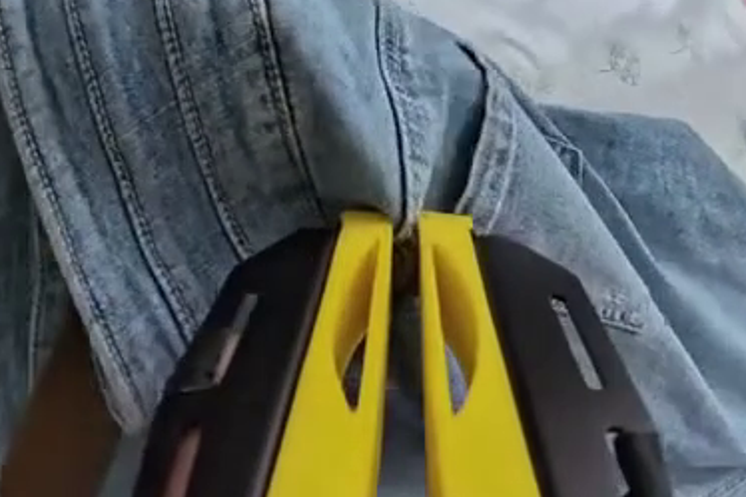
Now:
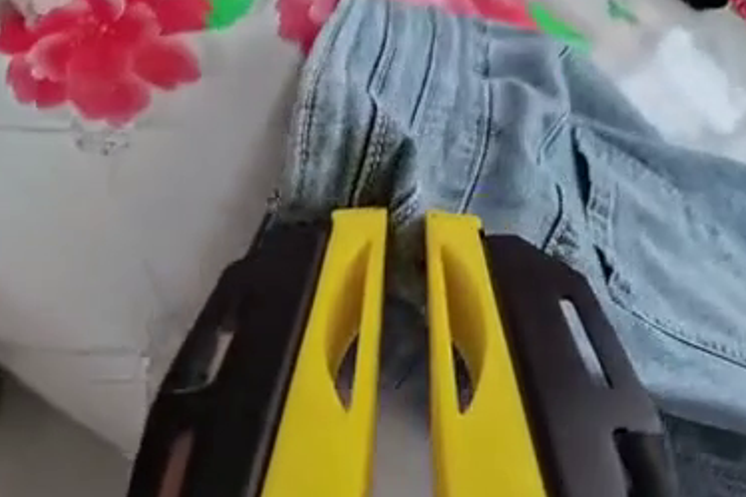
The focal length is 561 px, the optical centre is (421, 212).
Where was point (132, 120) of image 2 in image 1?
out of view
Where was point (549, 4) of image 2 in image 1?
out of view
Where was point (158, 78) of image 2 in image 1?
out of view
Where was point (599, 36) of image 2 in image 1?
out of view
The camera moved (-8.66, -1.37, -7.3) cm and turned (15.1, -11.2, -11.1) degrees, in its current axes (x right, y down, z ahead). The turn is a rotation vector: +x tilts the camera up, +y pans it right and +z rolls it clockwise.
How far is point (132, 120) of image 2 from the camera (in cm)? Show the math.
In image 1: out of view, so can't triangulate
Depth by eye ≈ 30.2 cm
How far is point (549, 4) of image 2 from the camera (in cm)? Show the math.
In image 1: out of view, so can't triangulate
Depth by eye ≈ 49.8 cm
